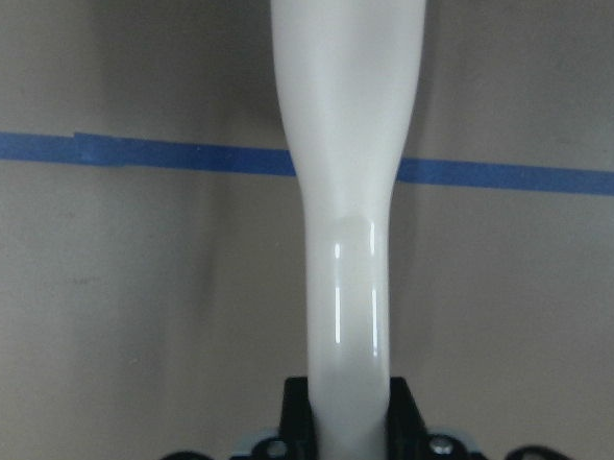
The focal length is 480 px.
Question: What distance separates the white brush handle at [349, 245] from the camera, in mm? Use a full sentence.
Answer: The camera sees the white brush handle at [349, 245] at a depth of 131 millimetres.

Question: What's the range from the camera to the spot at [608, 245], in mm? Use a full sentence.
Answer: Looking through the camera, the spot at [608, 245] is about 206 millimetres away.

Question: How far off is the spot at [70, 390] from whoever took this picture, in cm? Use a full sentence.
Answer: Along the camera's viewing axis, the spot at [70, 390] is 20.7 centimetres out.

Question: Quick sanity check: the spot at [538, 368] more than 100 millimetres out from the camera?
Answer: Yes.

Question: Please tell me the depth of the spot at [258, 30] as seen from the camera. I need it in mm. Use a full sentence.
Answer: The range from the camera to the spot at [258, 30] is 170 millimetres.

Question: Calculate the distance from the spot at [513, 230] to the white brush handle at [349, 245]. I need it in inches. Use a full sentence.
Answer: The Euclidean distance from the spot at [513, 230] to the white brush handle at [349, 245] measures 4.0 inches.

